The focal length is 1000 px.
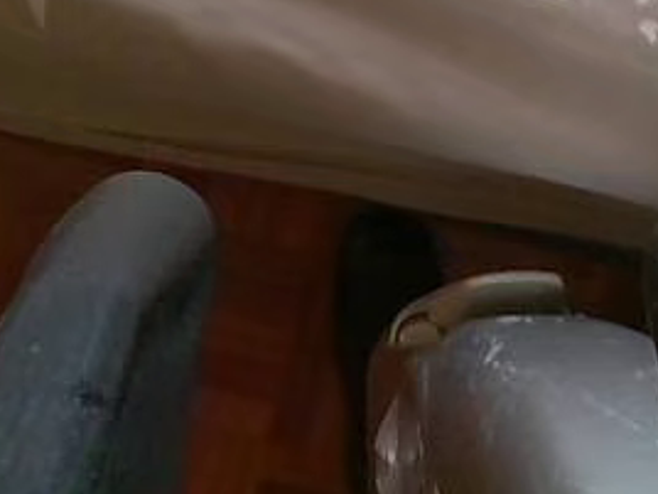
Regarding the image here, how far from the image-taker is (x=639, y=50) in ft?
0.744

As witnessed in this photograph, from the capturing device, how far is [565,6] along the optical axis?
22.2cm

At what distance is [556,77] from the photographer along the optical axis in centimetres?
23.6

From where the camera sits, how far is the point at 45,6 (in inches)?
9.54

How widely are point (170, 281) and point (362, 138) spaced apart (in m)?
0.190

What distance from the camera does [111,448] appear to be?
6.4 cm

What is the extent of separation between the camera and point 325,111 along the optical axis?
25.9cm

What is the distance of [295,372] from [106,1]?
46.1 cm

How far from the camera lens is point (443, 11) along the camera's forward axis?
8.93 inches

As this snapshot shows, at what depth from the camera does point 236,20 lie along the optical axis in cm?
23.6

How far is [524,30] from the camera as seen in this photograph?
228mm

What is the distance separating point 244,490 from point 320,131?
0.467 meters

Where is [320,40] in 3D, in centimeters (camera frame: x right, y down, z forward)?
(-0.2, -4.9, 23.7)

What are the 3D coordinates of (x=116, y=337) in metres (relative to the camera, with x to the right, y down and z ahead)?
(-0.014, 0.006, 0.069)

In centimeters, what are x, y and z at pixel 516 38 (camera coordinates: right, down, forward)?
(4.4, -4.9, 23.0)
